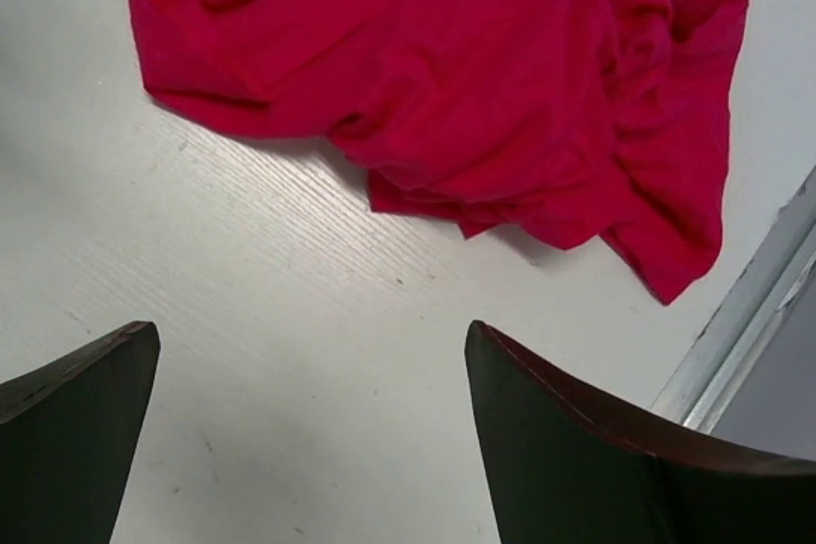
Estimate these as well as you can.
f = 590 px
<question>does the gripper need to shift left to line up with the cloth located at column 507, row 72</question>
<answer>Nope.</answer>
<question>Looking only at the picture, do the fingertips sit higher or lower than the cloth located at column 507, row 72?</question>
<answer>Lower.</answer>
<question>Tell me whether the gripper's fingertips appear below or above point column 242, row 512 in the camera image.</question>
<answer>Above.</answer>
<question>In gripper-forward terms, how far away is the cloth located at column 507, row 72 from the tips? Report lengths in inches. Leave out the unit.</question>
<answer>7.8</answer>
